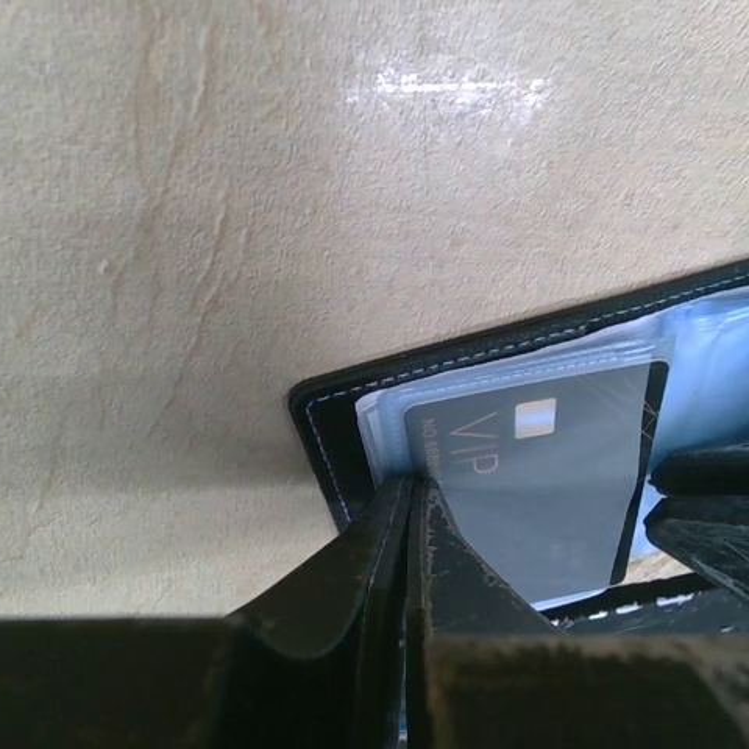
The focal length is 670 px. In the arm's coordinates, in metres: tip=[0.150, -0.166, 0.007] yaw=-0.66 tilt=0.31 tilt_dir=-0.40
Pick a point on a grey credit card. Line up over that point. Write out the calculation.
Grey credit card: at (536, 448)
Where the gripper would land: (404, 471)
Offset right in the picture ≈ 0.029 m
Offset up in the picture ≈ 0.007 m
Picture right, in the arm's axes = (cos(yaw), sin(yaw)) = (cos(-0.66), sin(-0.66)) = (0.790, -0.613)
Picture up, in the arm's axes = (-sin(yaw), cos(yaw)) = (0.613, 0.790)
Move = offset right × picture right + offset up × picture up = 0.029 × (0.790, -0.613) + 0.007 × (0.613, 0.790) = (0.027, -0.012) m
Goal = tip + move = (0.150, -0.166) + (0.027, -0.012) = (0.177, -0.178) m
Distance to move = √(0.027² + (-0.012)²) = 0.030 m
Lined up before the move (within 0.02 m)? 0.030 ≥ 0.02, so no
